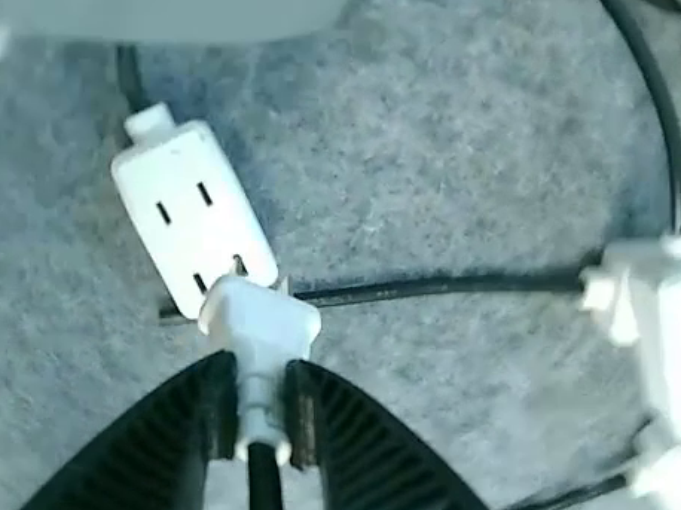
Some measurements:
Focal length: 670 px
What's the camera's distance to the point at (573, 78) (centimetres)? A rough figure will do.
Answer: 21 cm
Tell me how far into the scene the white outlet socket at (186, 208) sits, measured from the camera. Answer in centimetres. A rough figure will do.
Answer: 18 cm
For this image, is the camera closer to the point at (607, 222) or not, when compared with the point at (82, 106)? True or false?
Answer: false
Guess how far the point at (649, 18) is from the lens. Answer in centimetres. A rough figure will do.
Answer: 21 cm
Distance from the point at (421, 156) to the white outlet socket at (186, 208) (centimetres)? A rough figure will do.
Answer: 7 cm
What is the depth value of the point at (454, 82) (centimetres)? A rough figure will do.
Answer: 20 cm
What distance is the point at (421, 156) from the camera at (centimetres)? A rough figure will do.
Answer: 21 cm
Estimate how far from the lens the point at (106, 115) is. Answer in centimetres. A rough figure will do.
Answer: 19 cm
